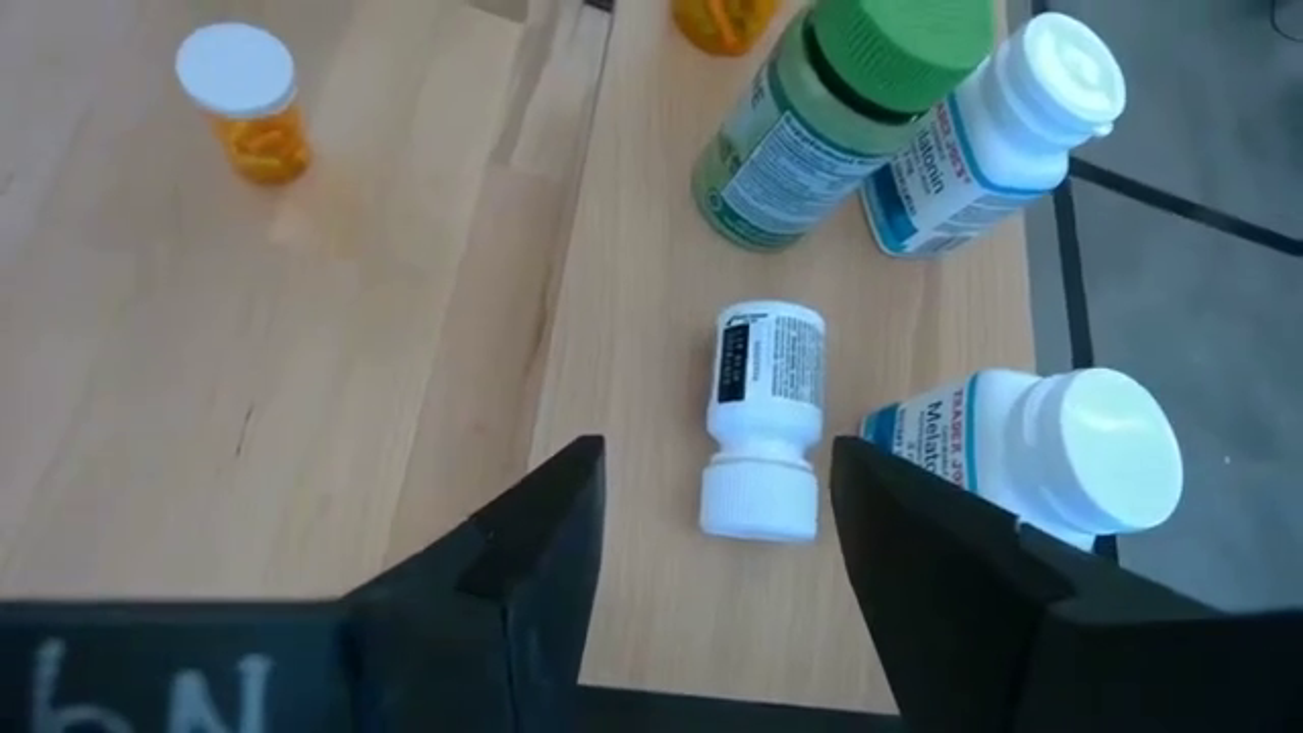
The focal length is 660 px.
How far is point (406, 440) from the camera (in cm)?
31.9
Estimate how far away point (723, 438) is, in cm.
19.2
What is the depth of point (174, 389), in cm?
29.5
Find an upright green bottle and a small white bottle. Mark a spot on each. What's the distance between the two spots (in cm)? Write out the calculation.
Upright green bottle: pixel (833, 113), depth ≈ 17.6 cm
Small white bottle: pixel (760, 420), depth ≈ 18.3 cm
Offset across the image ≈ 8.5 cm
Depth offset = 18.3 - 17.6 = 0.7 cm
Distance = √(offset across the image² + depth offset²) = √(8.5² + 0.7²) = 8.5 cm
